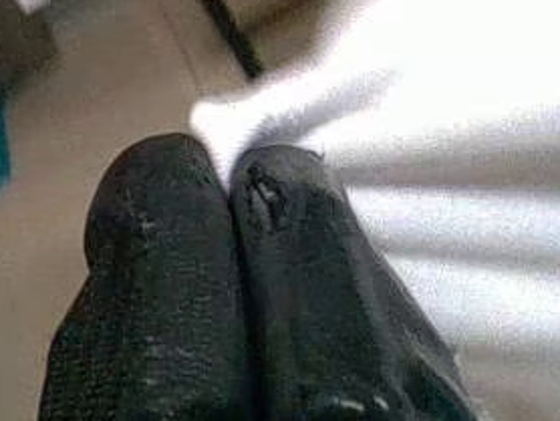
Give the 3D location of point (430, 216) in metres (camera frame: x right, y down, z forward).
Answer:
(0.016, 0.000, 0.092)

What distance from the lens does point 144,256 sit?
6.8cm

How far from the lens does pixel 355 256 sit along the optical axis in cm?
7.2

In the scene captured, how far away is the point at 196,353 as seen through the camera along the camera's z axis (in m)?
0.06

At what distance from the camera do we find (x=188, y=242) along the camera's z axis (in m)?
0.07

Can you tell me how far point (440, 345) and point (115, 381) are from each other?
0.03 metres

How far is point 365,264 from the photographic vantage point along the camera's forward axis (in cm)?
7.2

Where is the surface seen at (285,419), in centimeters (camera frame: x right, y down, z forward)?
(0.0, 1.5, 6.2)

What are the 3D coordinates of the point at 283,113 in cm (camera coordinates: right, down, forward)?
(0.0, -1.1, 9.1)

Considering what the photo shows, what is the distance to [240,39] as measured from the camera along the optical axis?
0.81 meters

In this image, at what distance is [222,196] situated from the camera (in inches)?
3.28

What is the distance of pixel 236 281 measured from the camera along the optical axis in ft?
0.24

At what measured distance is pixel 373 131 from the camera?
0.09 meters
